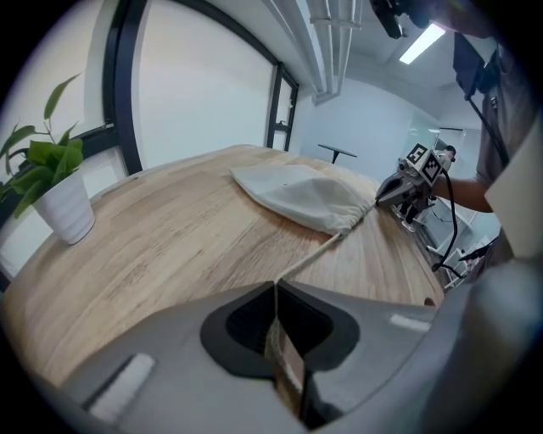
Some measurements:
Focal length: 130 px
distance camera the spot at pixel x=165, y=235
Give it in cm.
Estimated at 12.9cm.

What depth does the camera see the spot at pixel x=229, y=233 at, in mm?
Somewhere near 150mm.

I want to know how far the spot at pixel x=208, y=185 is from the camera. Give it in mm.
Maybe 241mm.

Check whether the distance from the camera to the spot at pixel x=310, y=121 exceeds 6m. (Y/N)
N

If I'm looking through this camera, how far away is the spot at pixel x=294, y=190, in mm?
The depth is 214mm.

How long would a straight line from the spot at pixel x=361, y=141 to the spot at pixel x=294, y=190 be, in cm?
I'd say 335.9cm.

